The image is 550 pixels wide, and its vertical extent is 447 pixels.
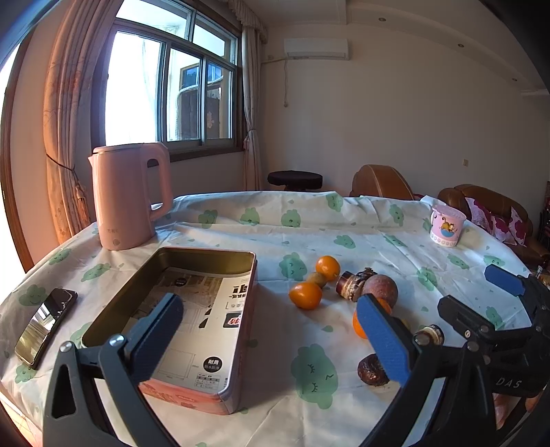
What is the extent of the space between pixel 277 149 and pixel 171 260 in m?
2.497

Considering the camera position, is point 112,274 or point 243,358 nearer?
point 243,358

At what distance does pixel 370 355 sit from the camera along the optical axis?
6.20 inches

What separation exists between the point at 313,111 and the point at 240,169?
1145mm

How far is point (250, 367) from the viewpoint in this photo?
0.170 metres

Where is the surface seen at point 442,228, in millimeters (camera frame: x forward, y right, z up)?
(382, 422, 17)

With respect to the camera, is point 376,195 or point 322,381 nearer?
point 322,381

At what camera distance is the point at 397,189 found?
122.0 centimetres

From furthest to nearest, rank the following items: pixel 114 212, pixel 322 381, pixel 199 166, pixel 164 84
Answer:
pixel 199 166 → pixel 164 84 → pixel 114 212 → pixel 322 381

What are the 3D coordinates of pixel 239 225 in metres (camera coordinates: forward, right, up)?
(0.444, -0.063, 0.022)

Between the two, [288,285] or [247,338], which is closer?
[247,338]

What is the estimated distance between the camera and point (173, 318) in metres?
0.092

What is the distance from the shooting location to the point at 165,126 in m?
1.239

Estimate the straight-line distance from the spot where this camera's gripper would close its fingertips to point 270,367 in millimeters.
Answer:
98

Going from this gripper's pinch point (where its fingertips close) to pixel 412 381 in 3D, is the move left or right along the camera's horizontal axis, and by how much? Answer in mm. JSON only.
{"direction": "right", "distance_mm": 46}

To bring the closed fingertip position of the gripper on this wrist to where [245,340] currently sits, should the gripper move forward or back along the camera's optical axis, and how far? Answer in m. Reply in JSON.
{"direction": "forward", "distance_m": 0.053}

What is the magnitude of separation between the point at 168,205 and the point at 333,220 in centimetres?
37.0

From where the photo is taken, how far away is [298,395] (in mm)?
141

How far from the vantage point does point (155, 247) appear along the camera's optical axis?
376 millimetres

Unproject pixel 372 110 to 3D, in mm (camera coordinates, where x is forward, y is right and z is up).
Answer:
(1953, 1228, 1481)

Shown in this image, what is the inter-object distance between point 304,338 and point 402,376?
16.1cm

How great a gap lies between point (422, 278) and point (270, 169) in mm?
2543

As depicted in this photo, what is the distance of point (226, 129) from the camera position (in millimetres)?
2116

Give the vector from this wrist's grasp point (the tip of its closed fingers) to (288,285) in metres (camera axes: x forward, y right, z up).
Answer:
(0.155, 0.027, -0.035)

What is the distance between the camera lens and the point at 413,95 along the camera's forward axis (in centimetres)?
167.1

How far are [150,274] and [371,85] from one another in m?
2.787

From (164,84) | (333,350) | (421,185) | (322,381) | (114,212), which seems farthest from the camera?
(421,185)
